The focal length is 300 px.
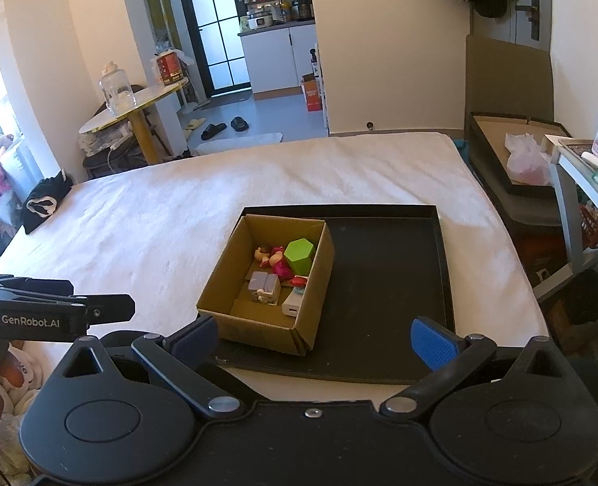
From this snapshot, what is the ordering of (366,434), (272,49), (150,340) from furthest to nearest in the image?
(272,49), (150,340), (366,434)

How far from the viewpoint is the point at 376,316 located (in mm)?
453

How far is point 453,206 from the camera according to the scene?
595mm

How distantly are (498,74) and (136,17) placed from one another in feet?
6.688

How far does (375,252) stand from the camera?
0.542 metres

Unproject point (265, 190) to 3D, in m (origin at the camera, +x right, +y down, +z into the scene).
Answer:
(-0.086, -0.134, 0.763)

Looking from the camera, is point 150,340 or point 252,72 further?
point 252,72

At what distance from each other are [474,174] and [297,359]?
2.327ft

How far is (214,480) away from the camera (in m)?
0.036

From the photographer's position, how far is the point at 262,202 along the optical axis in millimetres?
725

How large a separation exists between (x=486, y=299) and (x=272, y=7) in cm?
311.6

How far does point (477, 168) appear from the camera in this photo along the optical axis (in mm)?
731

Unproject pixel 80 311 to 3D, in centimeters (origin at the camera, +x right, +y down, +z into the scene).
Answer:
(-12.1, 3.7, 13.1)

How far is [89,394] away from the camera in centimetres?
5.1

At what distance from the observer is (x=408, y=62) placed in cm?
144.5

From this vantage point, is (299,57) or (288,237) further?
(299,57)

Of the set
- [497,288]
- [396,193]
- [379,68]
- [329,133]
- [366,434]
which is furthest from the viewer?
[329,133]

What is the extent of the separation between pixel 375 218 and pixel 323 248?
192 millimetres

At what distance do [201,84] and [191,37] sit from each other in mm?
620

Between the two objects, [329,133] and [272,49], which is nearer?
[329,133]

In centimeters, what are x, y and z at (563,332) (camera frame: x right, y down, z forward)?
(72.9, 24.7, 56.3)

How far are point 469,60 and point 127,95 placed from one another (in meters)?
1.226

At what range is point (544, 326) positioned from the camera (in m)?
0.354
